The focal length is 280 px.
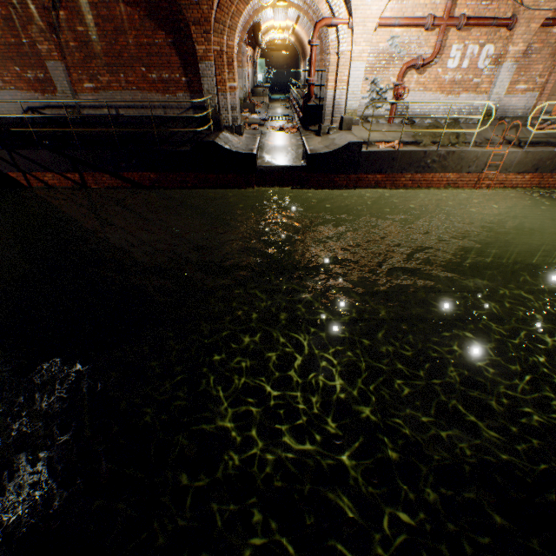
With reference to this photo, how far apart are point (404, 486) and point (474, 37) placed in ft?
42.8

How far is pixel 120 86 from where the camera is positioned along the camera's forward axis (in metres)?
9.67

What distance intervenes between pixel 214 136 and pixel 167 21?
367cm

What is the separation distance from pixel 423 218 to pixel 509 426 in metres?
6.79

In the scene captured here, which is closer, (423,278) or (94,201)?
(94,201)

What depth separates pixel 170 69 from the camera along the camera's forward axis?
9.38 m

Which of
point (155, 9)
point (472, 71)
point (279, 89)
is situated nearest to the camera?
point (155, 9)

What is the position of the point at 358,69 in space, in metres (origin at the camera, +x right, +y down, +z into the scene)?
(2.67, -6.91, 9.23)

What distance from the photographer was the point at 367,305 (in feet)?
34.2

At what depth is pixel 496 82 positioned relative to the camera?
9.45 m

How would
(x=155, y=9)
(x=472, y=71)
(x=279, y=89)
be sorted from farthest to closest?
(x=279, y=89), (x=472, y=71), (x=155, y=9)

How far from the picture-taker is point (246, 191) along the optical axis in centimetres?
962

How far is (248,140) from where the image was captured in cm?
1033

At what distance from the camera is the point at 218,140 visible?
29.1 feet

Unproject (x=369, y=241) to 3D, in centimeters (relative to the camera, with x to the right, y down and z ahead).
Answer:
(356, -140, 1080)

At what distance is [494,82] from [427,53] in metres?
2.62

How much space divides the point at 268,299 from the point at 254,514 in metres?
6.40

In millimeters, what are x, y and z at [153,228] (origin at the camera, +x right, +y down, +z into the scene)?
(-4684, -1877, 10445)

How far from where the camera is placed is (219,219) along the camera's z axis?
10.2 meters

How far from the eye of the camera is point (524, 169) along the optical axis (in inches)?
359

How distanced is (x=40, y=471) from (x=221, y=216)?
848 cm

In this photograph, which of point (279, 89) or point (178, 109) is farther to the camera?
point (279, 89)

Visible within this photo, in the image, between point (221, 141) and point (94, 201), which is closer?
point (221, 141)
